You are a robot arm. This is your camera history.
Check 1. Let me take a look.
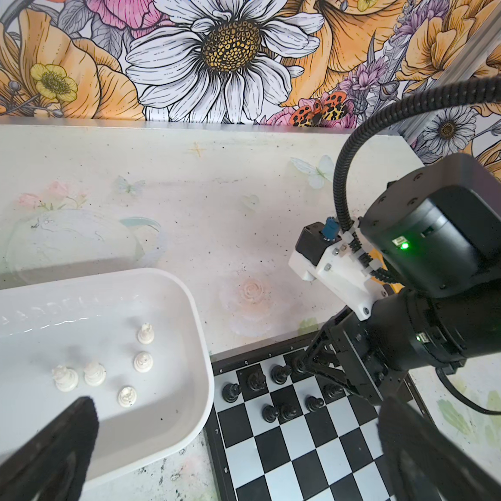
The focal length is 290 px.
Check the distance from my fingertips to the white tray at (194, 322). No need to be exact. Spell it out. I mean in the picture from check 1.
Twenty-one centimetres.
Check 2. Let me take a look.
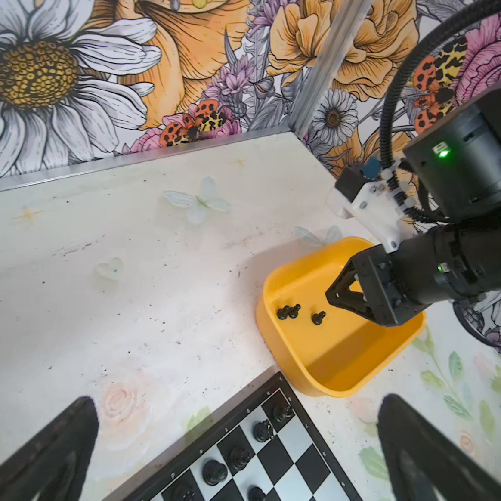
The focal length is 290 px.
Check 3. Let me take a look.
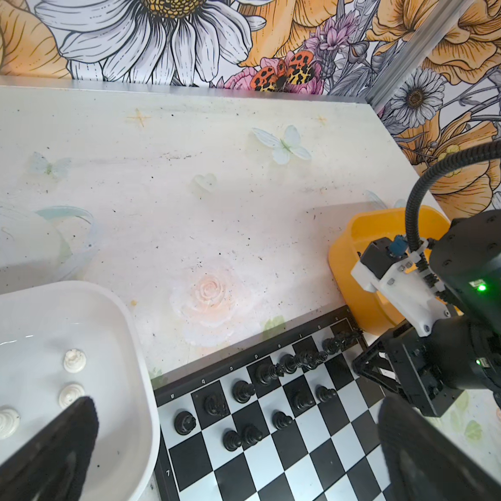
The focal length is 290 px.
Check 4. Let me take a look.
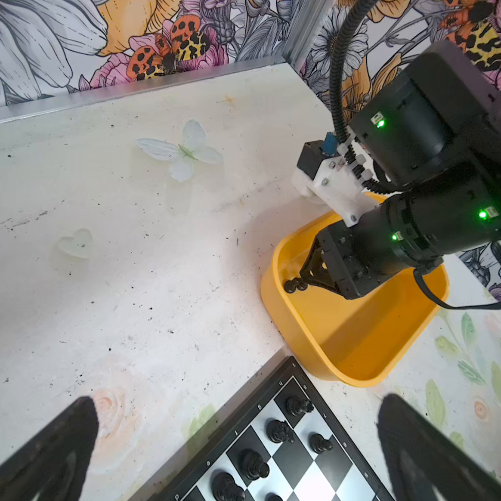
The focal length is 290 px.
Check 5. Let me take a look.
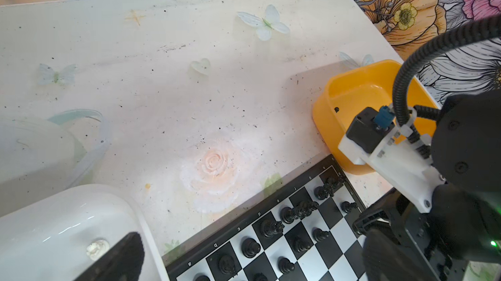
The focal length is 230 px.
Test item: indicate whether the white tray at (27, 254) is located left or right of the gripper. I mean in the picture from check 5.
Left.
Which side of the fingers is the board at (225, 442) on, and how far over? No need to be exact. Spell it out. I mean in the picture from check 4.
One centimetre to the left.
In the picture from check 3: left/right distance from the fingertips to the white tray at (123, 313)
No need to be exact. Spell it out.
Nine centimetres to the left.
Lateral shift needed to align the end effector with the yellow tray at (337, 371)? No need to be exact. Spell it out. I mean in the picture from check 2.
Fourteen centimetres to the right.
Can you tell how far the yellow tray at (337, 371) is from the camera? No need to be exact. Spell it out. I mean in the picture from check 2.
Forty centimetres.
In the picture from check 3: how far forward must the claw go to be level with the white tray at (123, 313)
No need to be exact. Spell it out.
Thirteen centimetres.
